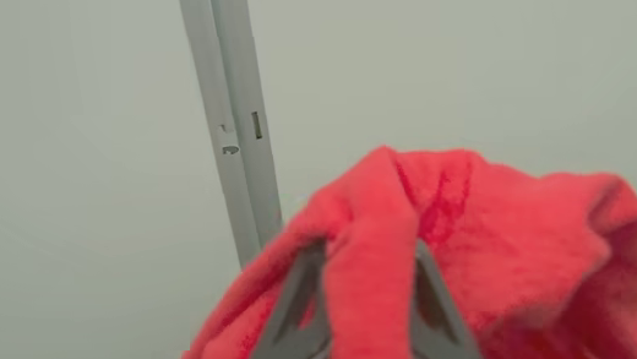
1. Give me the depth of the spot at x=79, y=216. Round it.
~63 centimetres.
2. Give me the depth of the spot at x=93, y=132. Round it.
~61 centimetres.
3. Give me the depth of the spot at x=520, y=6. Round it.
~86 centimetres.
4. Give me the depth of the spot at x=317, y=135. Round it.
~76 centimetres.
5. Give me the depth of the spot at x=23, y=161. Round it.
~58 centimetres.
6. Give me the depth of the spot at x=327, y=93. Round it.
~75 centimetres.
